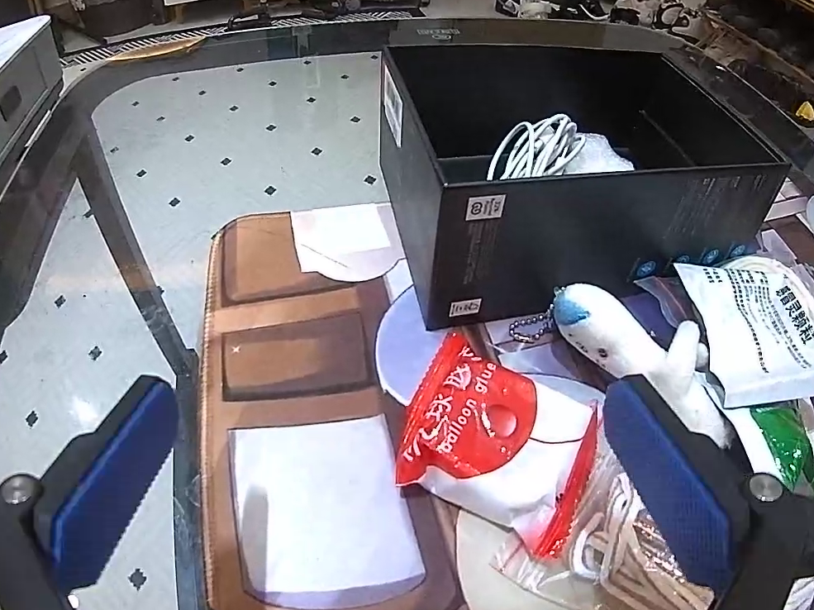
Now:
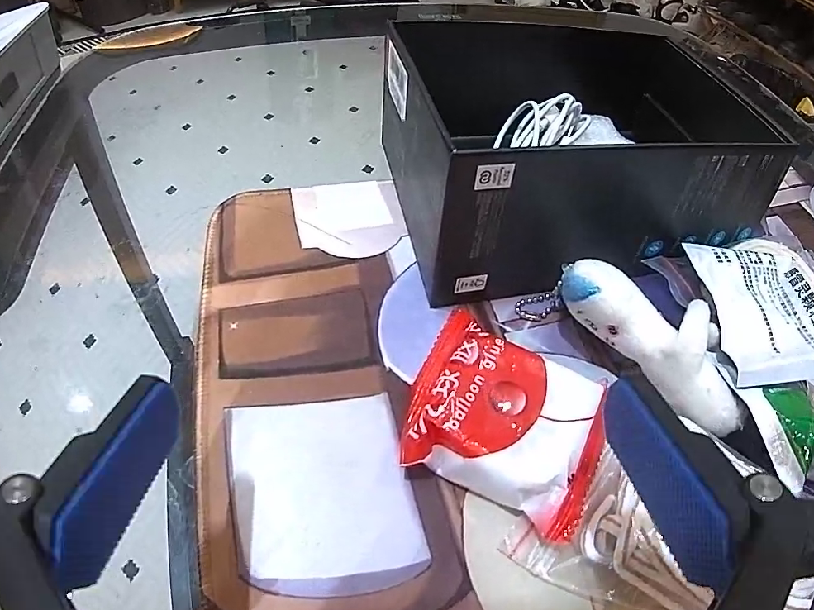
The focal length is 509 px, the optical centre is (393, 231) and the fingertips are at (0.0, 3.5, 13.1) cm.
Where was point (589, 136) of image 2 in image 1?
[584, 157]
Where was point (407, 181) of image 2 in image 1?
[404, 204]
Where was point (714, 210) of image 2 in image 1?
[707, 229]
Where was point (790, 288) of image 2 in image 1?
[781, 307]
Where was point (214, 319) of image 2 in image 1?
[217, 343]
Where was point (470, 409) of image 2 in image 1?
[462, 432]
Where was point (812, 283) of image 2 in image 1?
[804, 301]
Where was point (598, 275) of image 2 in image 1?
[588, 300]
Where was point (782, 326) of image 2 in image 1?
[771, 346]
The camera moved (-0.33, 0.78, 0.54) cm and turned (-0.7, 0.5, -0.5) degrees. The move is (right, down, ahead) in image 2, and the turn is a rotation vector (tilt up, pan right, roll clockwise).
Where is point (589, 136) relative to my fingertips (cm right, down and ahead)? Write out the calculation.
In image 1: (584, 157)
Lens distortion: too large to triangulate
Depth by eye ~ 25.3 cm
Right of the camera ~ 10.4 cm
Down from the camera ~ -5.0 cm
Offset = (right, down, depth) - fingertips = (10.4, -5.0, 25.3) - (0.0, 3.5, 13.1) = (10.4, -8.5, 12.2) cm
Is that point where the fingertips would close? no
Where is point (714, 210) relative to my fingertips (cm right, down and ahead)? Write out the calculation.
In image 1: (707, 229)
Lens distortion: too large to triangulate
Depth by eye ~ 19.3 cm
Right of the camera ~ 14.2 cm
Down from the camera ~ -0.9 cm
Offset = (right, down, depth) - fingertips = (14.2, -0.9, 19.3) - (0.0, 3.5, 13.1) = (14.2, -4.4, 6.2) cm
Is that point where the fingertips would close? no
